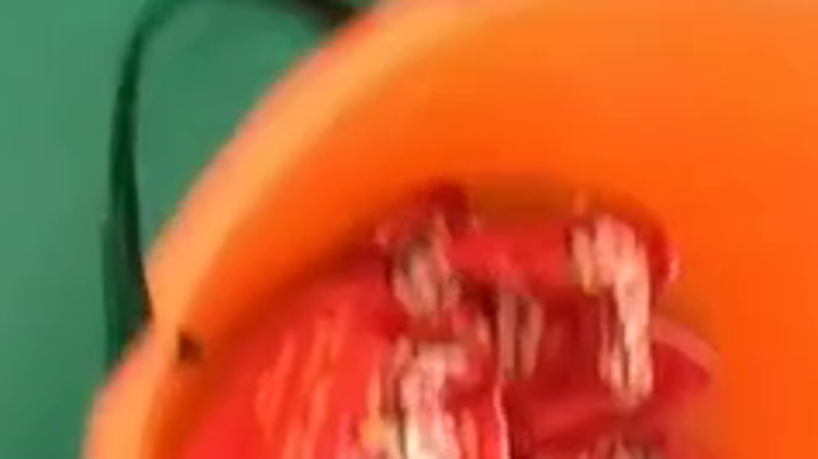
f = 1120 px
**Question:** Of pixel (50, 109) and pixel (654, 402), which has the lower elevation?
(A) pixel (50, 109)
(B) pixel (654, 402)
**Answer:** A

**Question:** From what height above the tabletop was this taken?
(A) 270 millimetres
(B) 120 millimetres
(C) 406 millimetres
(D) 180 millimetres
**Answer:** A

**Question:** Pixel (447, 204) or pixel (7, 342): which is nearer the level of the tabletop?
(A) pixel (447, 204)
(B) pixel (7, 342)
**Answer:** B

